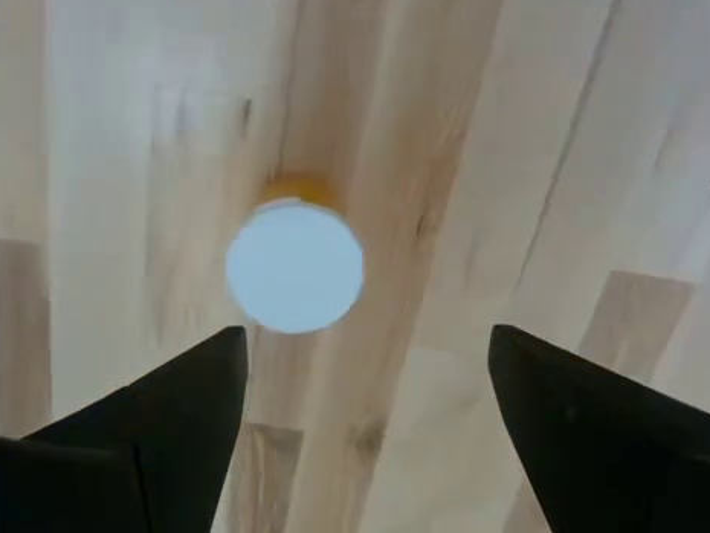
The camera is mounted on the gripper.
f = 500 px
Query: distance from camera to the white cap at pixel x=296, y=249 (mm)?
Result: Approx. 158 mm
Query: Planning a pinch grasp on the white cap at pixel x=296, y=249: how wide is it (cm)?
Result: Approx. 4.4 cm
